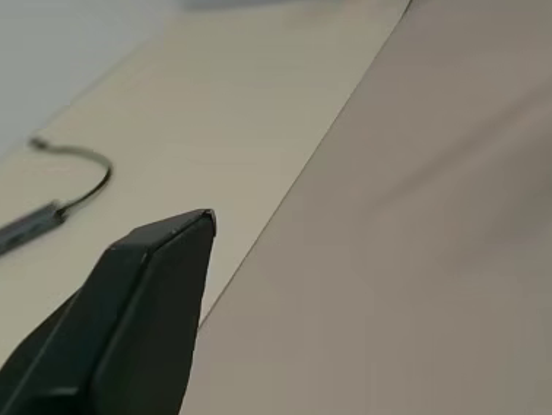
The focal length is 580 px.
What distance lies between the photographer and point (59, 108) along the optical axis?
720 millimetres

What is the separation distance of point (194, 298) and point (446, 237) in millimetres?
281

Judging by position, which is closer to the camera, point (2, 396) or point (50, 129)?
point (2, 396)

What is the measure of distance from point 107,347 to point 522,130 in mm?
414

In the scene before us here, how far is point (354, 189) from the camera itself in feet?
1.383

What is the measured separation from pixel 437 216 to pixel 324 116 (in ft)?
0.657

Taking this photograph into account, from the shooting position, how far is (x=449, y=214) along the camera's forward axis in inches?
14.36

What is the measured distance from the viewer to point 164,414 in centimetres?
7.8

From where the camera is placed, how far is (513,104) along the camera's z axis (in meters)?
0.452

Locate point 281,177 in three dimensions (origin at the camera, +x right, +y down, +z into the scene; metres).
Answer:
(0.005, -0.025, 0.472)

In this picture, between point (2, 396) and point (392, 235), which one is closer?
point (2, 396)

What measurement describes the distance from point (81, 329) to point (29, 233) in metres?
0.491

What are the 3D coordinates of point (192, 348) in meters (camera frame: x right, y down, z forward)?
(-0.013, 0.021, 0.090)

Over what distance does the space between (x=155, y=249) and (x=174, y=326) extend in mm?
11

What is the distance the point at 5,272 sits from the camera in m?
0.508

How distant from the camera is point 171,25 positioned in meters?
0.859

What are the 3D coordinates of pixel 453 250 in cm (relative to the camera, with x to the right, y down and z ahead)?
(10.6, 2.6, 33.6)

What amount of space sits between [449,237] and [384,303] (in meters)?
0.060

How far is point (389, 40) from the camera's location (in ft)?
2.065

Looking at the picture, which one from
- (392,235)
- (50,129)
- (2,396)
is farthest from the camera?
(50,129)

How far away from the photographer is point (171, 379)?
0.080 metres

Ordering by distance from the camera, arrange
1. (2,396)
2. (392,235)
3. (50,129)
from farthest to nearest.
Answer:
(50,129)
(392,235)
(2,396)
